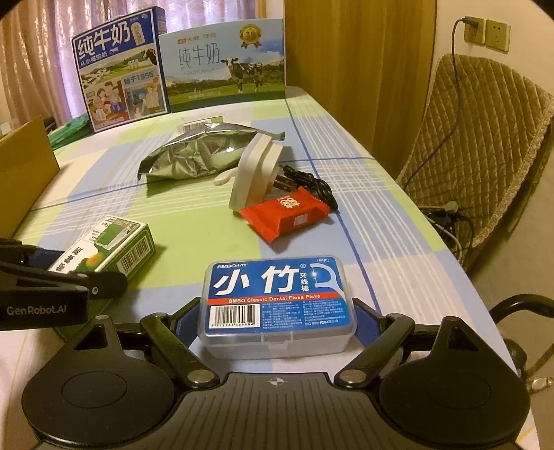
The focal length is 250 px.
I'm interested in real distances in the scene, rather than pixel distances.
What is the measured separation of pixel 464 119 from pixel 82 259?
81.5cm

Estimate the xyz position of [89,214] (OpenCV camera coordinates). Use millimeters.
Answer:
(-237, -31, 267)

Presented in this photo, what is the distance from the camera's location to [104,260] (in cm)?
16.1

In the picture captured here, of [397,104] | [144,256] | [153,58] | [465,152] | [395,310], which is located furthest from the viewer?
[397,104]

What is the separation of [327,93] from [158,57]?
487 mm

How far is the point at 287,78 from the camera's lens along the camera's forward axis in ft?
2.09

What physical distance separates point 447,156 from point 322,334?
736 millimetres

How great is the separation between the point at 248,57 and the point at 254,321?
562mm

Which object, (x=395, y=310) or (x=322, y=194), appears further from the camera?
(x=322, y=194)

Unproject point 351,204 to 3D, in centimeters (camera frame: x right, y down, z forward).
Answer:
(7.6, -3.5, 25.4)

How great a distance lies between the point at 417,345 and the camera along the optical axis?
8.2cm

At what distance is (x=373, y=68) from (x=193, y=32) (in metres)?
0.54

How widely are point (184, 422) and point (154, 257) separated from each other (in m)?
0.19

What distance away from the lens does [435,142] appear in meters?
0.64

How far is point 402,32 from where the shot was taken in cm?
54.0

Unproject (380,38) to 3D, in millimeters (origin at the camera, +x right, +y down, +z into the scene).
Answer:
(311, -601, 559)

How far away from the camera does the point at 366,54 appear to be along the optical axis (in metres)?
0.60

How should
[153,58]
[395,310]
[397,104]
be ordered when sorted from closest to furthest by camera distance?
1. [395,310]
2. [153,58]
3. [397,104]

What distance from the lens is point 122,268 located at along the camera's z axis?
0.17 meters

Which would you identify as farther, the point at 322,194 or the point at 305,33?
the point at 305,33

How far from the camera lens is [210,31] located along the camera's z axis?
41.0cm

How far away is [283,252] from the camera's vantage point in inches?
8.27

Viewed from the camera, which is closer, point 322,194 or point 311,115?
point 322,194
